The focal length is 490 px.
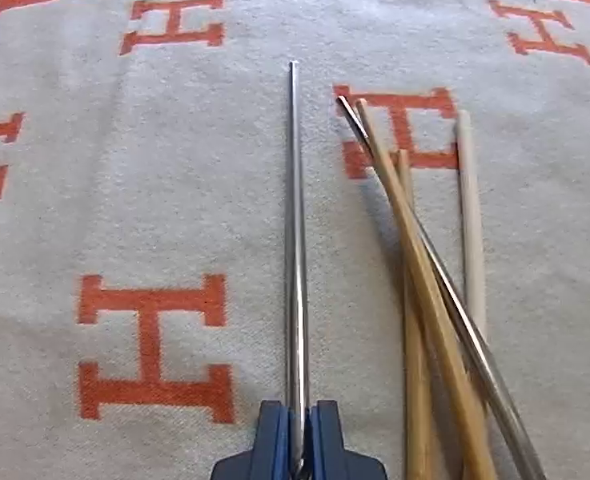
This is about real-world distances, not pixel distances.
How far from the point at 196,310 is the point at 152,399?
29 millimetres

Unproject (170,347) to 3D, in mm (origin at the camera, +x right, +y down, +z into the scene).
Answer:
(-36, 30, 136)

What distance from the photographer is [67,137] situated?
0.174m

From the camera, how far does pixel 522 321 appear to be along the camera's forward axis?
13.8 centimetres

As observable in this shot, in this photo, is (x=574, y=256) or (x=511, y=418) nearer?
(x=511, y=418)

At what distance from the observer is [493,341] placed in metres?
0.135

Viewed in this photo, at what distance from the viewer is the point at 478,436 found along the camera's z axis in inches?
4.46

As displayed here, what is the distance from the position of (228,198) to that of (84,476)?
9.7 centimetres

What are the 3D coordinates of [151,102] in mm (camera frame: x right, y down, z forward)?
(-55, -54, 180)

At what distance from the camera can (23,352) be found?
0.134 m

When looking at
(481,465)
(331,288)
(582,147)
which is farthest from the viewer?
(582,147)

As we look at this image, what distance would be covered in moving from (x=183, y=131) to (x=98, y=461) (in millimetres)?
115

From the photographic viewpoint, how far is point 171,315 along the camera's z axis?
0.140 metres

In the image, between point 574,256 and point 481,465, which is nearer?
point 481,465

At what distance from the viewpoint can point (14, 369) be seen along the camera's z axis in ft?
0.433

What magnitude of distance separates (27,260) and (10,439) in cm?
6.0

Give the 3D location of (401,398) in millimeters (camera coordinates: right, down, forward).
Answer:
(29, 43, 128)

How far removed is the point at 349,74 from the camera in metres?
0.185

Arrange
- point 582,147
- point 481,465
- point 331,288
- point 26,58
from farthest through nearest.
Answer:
point 26,58 → point 582,147 → point 331,288 → point 481,465

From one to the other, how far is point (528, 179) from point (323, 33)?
10.4 centimetres

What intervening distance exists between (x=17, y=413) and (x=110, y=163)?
9.1 centimetres

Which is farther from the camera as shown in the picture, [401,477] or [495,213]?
[495,213]

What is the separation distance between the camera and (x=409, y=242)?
0.142m
